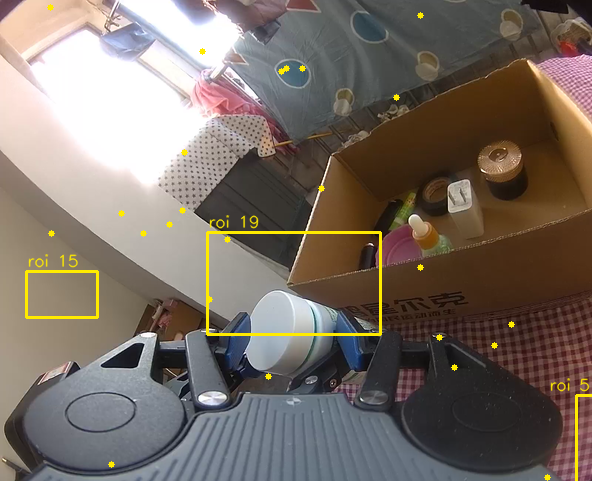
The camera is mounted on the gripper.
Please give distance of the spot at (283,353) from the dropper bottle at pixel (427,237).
Approx. 6.1 inches

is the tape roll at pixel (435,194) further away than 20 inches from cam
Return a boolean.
False

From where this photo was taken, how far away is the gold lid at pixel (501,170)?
Approx. 8.7 inches

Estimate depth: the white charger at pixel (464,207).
Approx. 9.2 inches

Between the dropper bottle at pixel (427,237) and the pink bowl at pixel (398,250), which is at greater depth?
The pink bowl

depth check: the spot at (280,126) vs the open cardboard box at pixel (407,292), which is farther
The spot at (280,126)

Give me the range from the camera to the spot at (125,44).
Approx. 40.4 inches

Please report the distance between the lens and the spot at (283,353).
Approx. 5.1 inches

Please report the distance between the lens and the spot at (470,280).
Approx. 6.8 inches

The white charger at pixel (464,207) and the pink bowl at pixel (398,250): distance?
Approx. 4.6 inches

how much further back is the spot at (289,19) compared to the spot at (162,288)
Approx. 6.4 inches

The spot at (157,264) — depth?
Approx. 33.5 inches

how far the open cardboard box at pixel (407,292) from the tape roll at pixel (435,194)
Approx. 7.4 inches

